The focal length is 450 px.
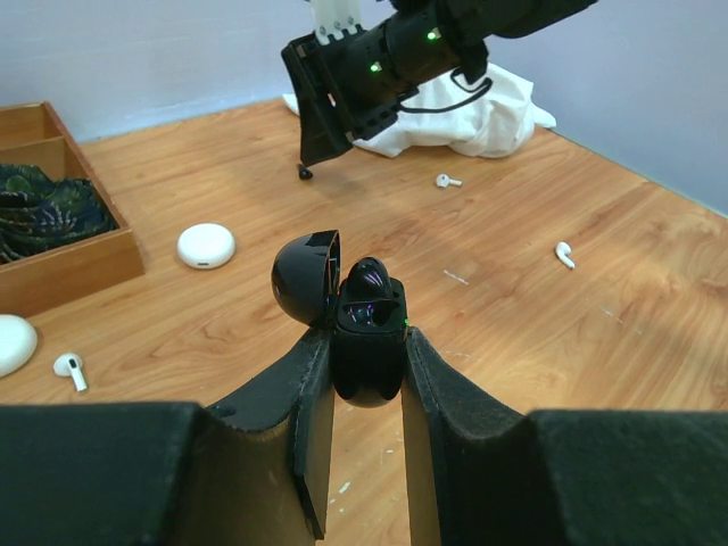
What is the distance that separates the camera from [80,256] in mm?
333

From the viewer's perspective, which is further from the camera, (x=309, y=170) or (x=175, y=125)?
(x=175, y=125)

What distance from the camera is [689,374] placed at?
14.54 inches

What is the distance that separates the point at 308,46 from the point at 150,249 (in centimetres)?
22.7

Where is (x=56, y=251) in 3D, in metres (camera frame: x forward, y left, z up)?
(0.321, 0.230, 0.018)

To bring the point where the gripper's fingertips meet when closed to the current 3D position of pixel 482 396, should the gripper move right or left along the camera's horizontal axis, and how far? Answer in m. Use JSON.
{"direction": "right", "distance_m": 0.022}

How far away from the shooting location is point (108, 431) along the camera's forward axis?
33 millimetres

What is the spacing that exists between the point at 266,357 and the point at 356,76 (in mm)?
236

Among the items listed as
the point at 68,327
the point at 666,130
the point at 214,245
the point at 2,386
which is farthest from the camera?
the point at 666,130

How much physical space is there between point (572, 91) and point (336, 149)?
520 millimetres

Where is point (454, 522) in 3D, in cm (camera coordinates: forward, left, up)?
(6.3, -1.2, -3.5)

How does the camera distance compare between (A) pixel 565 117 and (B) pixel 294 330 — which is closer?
(B) pixel 294 330

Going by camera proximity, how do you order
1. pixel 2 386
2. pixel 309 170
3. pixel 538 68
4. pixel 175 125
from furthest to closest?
1. pixel 538 68
2. pixel 175 125
3. pixel 309 170
4. pixel 2 386

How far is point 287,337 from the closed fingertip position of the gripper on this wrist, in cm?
21.5

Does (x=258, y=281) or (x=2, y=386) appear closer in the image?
(x=2, y=386)

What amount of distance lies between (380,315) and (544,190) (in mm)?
496

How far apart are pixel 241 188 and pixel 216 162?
6.3cm

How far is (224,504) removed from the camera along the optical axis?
0.047 meters

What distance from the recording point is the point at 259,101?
676 mm

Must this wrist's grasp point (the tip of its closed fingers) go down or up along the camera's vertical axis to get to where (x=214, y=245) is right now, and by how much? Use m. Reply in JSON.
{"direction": "up", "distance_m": 0.047}

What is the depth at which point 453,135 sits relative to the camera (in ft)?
1.809

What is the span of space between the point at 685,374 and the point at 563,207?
0.772ft

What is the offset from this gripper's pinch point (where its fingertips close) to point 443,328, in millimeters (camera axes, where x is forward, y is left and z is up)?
(226, -61, -25)

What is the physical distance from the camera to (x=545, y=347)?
374mm

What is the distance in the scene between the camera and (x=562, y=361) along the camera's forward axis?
36.4 cm

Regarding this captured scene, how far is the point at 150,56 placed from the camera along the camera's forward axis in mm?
538

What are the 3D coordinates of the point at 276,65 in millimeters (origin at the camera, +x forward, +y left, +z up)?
(662, 141, 317)
